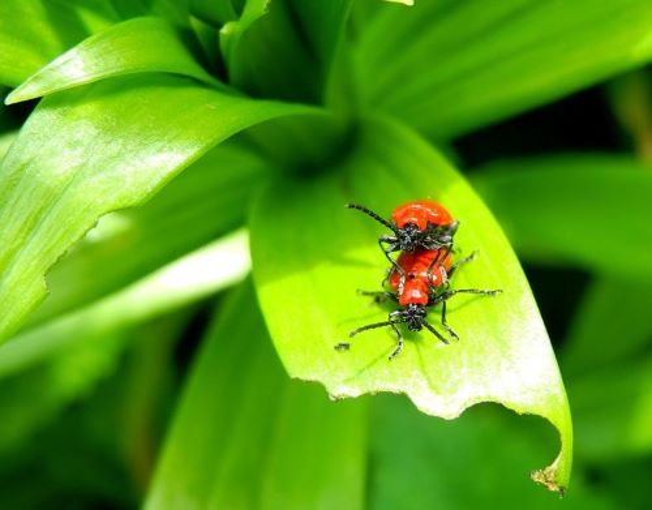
Q1. Tell me how wide the mating beetle pair near [417, 268] is.
A1. roughly 0.7 centimetres

Q2. Tell me the distance between the camera and the red lily leaf beetle near [419, 295].
A2. roughly 9.7 centimetres

